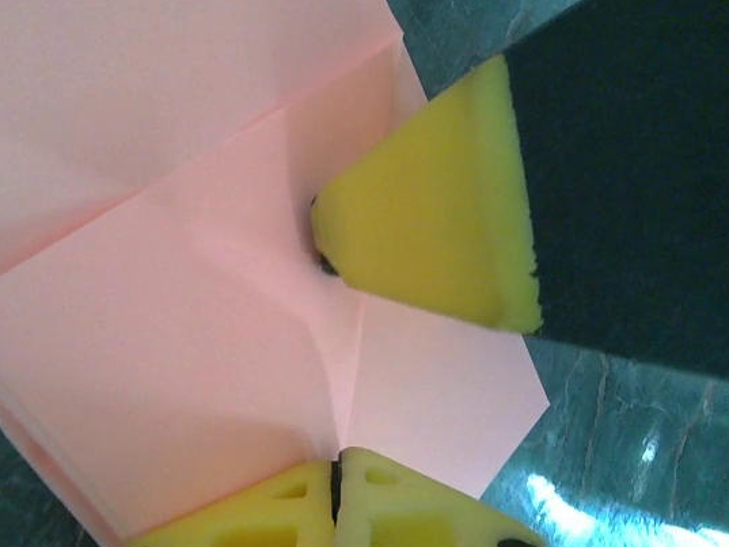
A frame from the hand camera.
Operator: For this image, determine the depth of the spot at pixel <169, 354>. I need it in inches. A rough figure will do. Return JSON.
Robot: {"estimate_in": 3}
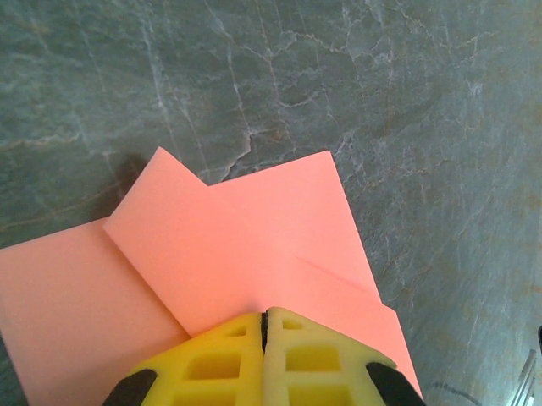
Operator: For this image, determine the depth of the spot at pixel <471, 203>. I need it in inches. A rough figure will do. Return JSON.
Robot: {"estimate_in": 9}
